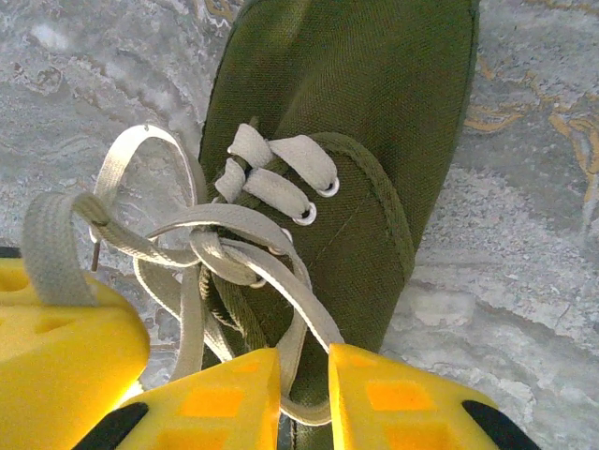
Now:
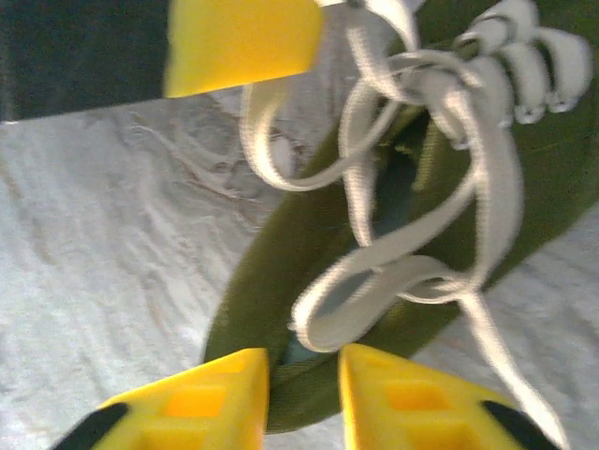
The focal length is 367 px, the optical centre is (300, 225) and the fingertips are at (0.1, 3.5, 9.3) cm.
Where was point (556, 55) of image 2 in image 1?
[291, 162]
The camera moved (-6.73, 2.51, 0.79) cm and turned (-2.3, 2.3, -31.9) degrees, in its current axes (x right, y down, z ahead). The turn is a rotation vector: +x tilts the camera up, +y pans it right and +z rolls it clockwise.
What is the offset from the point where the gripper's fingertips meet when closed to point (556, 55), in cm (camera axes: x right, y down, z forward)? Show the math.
In image 1: (291, 162)
Lens distortion: small
Without the rotation = (291, 162) rotated by (2.3, -2.3, 31.9) degrees = (316, 148)
Parallax in x = 316 - 556 = -240 px
Pixels from centre = 316 - 300 = 16 px
Depth = (focal length · move right - pixels from centre · move ahead) / parallax = (367 · (-6.73) - 16 · 0.79) / (-240) = (-2469.91 - 12.64) / (-240) = -2482.55 / (-240) = 10.3 cm
Right of the camera = (x - centre x) · depth / focal length = (556 - 300) · 10.3 / 367 = 7.2 cm
Down from the camera = (y - centre y) · depth / focal length = (55 - 225) · 10.3 / 367 = -4.8 cm
From the fingertips = (right, down, depth) - fingertips = (7.2, -4.8, 10.3) - (0.1, 3.5, 9.3) = (7.1, -8.3, 1.0) cm
Would the fingertips close on that exact spot? no
